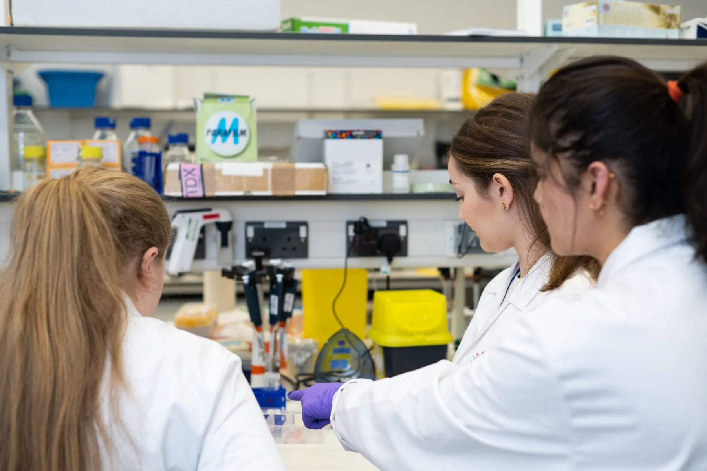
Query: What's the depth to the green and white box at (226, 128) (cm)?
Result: The green and white box at (226, 128) sits about 219 centimetres away.
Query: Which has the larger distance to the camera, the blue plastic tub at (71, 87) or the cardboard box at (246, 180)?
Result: The blue plastic tub, by depth.
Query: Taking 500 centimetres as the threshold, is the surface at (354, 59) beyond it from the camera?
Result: no
